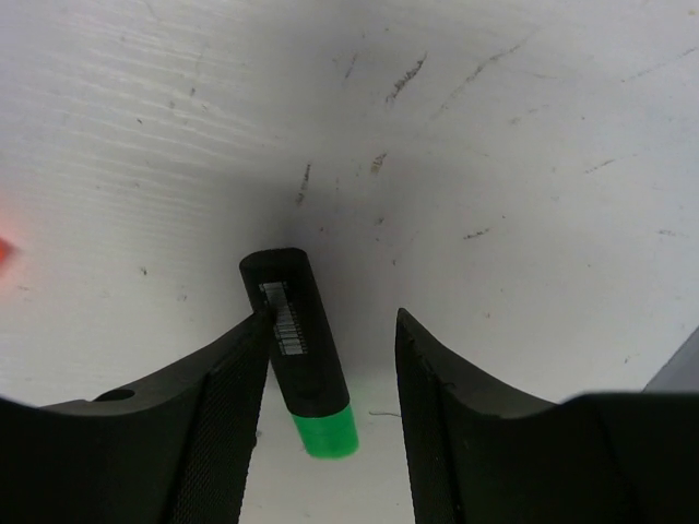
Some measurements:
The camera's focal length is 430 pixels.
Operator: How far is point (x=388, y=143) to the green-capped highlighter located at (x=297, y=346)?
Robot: Roughly 78 millimeters in a straight line.
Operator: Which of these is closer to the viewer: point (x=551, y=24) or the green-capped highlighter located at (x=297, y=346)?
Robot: point (x=551, y=24)
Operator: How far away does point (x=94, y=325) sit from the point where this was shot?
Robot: Depth: 161 millimeters.
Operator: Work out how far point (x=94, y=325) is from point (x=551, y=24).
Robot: 184 millimeters or so.
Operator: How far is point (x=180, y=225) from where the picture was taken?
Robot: I'd estimate 142 millimeters.
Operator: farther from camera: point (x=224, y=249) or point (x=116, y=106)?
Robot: Point (x=224, y=249) is the farther one.
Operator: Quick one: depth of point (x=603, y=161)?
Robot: The depth is 144 millimeters.
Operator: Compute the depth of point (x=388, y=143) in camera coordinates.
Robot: About 134 millimeters from the camera.
